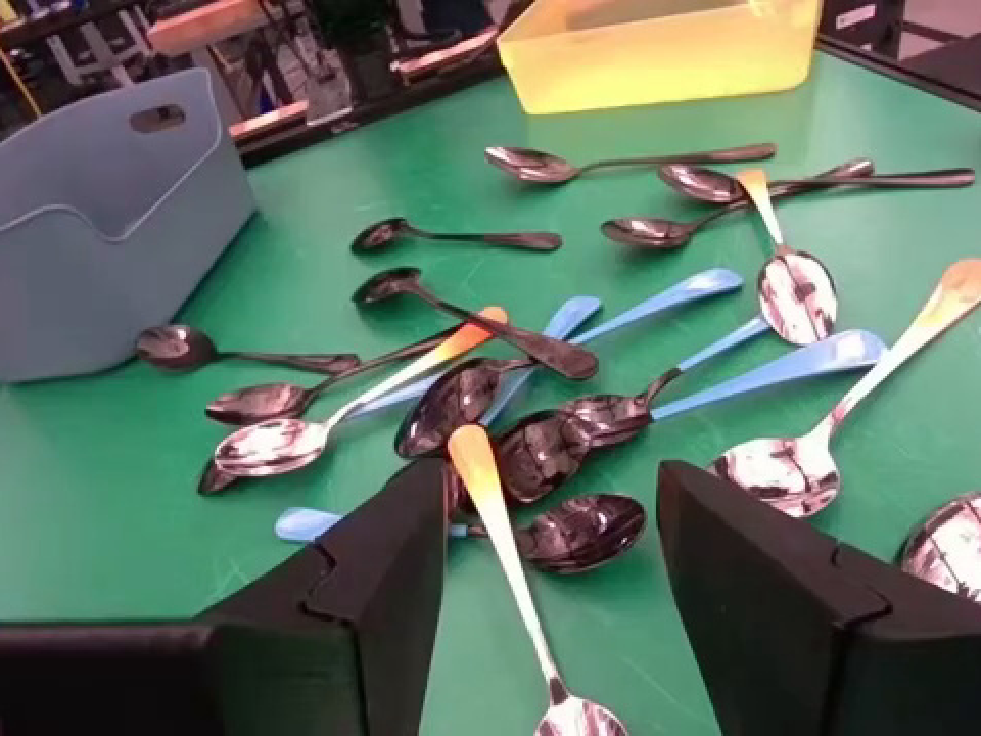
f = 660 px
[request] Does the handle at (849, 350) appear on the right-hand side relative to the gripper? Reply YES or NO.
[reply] YES.
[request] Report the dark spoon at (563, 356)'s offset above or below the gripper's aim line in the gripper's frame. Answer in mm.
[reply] Down by 49 millimetres.
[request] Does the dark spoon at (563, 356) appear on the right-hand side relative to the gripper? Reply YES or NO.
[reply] YES.
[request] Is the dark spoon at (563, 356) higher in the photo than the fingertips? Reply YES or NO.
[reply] YES.
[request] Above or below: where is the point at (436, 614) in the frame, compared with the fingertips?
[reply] Below.
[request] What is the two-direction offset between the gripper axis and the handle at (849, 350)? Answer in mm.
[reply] Right by 145 millimetres, down by 33 millimetres.
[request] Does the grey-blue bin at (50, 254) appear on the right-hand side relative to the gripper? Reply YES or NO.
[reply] NO.
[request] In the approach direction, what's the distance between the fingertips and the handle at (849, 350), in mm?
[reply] 177 millimetres.
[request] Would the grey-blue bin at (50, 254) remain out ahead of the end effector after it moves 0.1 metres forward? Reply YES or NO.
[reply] YES.
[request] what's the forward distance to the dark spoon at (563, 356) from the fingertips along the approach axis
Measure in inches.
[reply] 8.5 inches.
